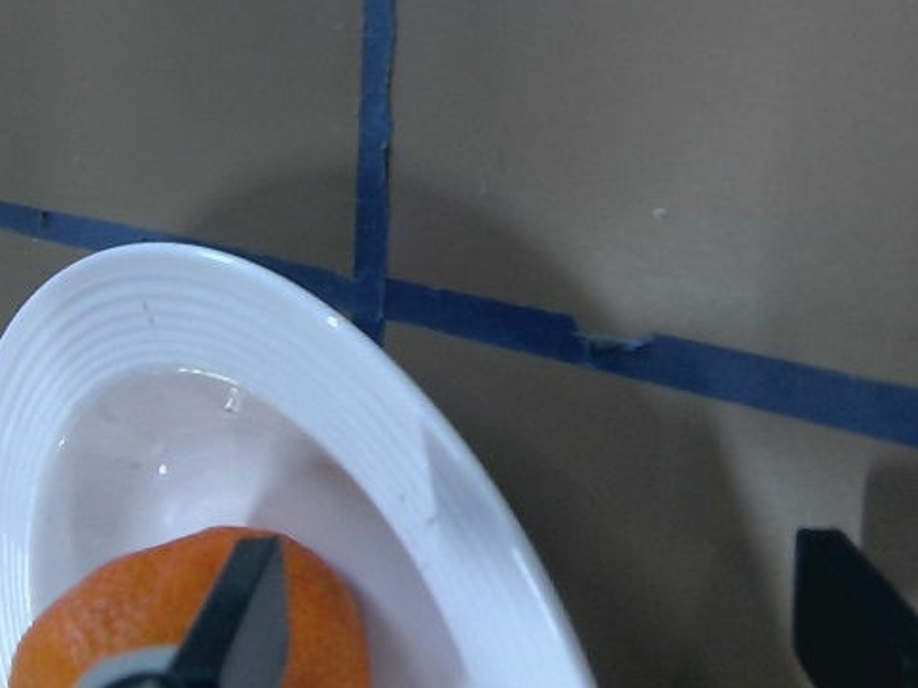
> Say the plate at pixel column 171, row 391 is blown leftward. Does it drift toward the middle or the edge of the image? Format: JSON
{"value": "the edge"}
> From the camera's perspective, if the gripper moves sideways to knock the orange at pixel column 143, row 599 aside, is the gripper side closest to the orange at pixel column 143, row 599 its right or left? Format: JSON
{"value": "left"}
> If the next step is grabbing the orange at pixel column 143, row 599, which way, left or right in the camera image, should the gripper head? Format: JSON
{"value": "left"}
